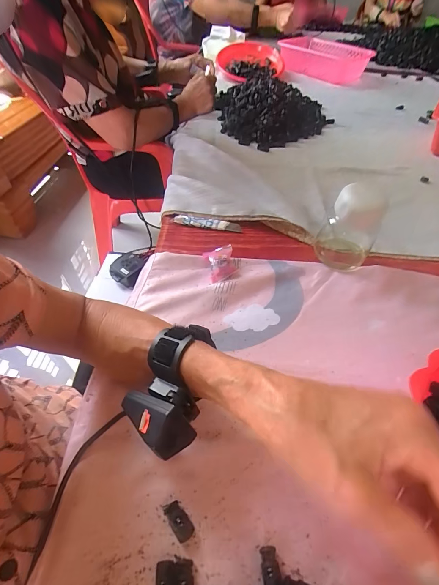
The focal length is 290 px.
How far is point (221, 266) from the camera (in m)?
0.409
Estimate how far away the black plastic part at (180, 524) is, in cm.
23.3
